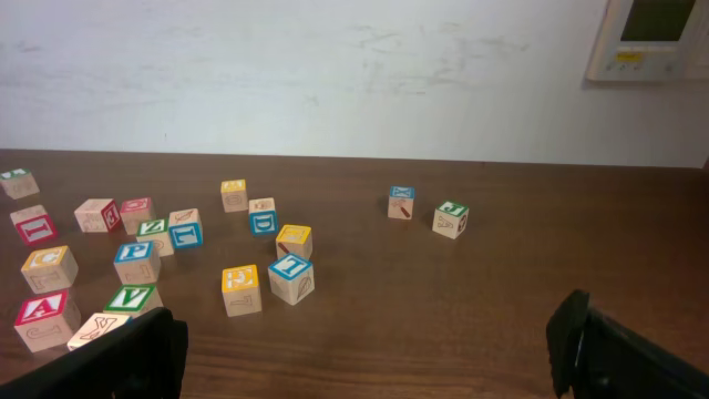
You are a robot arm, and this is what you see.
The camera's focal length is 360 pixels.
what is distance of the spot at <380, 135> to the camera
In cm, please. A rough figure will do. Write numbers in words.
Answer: sixty-two centimetres
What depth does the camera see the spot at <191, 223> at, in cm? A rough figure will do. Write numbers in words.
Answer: forty centimetres
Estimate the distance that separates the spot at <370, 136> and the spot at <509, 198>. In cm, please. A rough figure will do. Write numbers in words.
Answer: twenty-five centimetres
